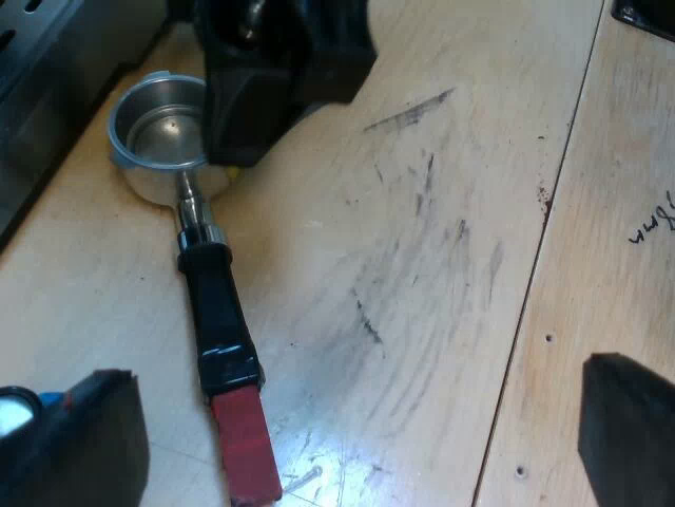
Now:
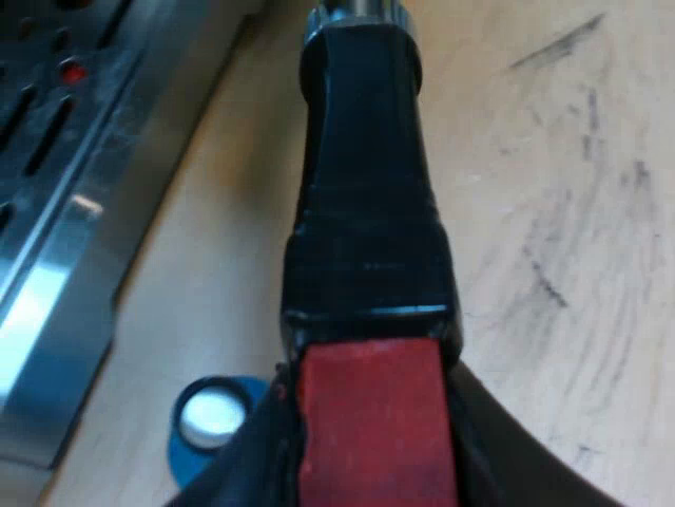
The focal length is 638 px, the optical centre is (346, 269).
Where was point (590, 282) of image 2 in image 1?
[404, 322]
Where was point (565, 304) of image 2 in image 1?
[380, 341]
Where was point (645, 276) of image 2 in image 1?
[453, 320]
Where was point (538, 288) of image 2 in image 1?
[358, 325]
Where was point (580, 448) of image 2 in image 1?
[373, 467]
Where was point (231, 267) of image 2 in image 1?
[81, 289]
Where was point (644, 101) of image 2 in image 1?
[475, 168]
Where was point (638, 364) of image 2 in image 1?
[435, 397]
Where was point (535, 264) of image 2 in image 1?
[359, 304]
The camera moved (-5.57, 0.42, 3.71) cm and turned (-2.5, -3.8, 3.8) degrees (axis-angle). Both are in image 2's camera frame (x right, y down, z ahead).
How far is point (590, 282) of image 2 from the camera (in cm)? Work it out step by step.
Same point in image 1: (404, 322)
Lens distortion: small
Corrected for the turn = (404, 322) rotated by (2.5, 3.8, -3.8) degrees = (449, 289)
Disparity in x = 449 − 590 = -141 px
Pixels from centre = 449 − 346 = 103 px
Depth = (focal length × move right − pixels from centre × move ahead) ÷ disparity = (638 × (-5.57) − 103 × 3.71) ÷ (-141) = (-3553.66 − 382.13) ÷ (-141) = -3935.79 ÷ (-141) = 27.9 cm
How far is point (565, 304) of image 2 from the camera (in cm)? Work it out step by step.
Same point in image 1: (380, 341)
Lens distortion: small
Corrected for the turn = (380, 341) rotated by (2.5, 3.8, -3.8) degrees = (426, 309)
Disparity in x = 426 − 565 = -139 px
Pixels from centre = 426 − 346 = 80 px
Depth = (focal length × move right − pixels from centre × move ahead) ÷ disparity = (638 × (-5.57) − 80 × 3.71) ÷ (-139) = (-3553.66 − 296.8) ÷ (-139) = -3850.46 ÷ (-139) = 27.7 cm
